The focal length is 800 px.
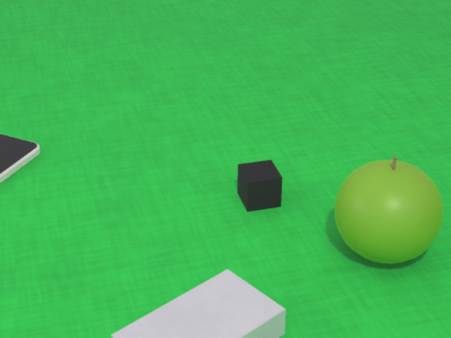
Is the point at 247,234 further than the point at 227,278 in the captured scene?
Yes

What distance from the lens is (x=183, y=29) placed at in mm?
1001

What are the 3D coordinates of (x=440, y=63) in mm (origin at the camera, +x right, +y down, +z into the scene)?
(245, -120, 911)

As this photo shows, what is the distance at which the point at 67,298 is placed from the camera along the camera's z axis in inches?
22.01

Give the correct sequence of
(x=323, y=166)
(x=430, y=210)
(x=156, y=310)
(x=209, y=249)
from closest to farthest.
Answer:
1. (x=156, y=310)
2. (x=430, y=210)
3. (x=209, y=249)
4. (x=323, y=166)

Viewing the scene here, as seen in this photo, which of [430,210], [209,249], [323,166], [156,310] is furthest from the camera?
[323,166]

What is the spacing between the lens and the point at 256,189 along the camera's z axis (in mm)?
643

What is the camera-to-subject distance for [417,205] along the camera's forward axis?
553 millimetres

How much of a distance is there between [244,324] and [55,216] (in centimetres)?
21.5

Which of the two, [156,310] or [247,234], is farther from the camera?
[247,234]

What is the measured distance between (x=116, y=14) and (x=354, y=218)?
1.926ft

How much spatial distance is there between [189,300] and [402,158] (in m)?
0.291

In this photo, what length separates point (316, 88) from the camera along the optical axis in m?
0.854

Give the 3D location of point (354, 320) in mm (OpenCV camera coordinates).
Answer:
(87, 103, 540)

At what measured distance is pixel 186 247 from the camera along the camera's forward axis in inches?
24.02

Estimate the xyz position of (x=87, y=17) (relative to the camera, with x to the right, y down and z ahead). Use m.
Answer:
(-0.180, -0.198, 1.036)

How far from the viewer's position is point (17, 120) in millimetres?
789

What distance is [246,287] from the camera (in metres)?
0.534

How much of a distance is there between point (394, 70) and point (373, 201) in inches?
14.78

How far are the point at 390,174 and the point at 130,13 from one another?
0.580 meters

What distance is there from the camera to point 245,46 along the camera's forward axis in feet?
3.130

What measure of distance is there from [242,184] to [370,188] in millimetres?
130
